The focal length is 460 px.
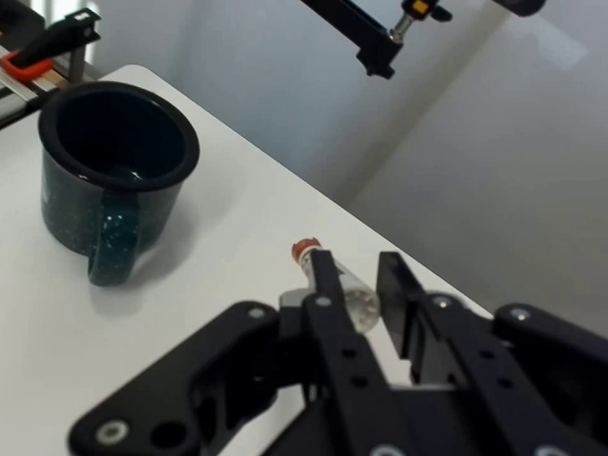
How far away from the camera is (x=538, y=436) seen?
0.076 metres

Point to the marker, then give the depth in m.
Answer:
(361, 308), 0.174 m

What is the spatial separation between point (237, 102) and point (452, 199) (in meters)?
0.637

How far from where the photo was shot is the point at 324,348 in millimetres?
99

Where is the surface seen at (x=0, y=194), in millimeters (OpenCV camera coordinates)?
(-228, -25, 333)

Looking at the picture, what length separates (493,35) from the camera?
922 millimetres

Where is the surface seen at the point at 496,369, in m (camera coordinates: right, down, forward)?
(0.038, 0.028, 0.095)

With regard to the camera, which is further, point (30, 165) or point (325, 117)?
point (325, 117)

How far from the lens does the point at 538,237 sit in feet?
3.684

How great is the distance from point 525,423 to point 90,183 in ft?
0.842

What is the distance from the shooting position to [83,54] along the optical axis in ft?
1.522

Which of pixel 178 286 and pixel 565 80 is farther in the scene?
pixel 565 80

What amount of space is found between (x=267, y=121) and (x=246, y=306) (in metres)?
1.224

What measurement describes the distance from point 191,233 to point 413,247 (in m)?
0.995

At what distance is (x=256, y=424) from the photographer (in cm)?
32.6

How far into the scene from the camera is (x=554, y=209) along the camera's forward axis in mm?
1064

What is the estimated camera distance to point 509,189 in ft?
3.561

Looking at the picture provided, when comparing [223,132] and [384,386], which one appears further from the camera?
[223,132]
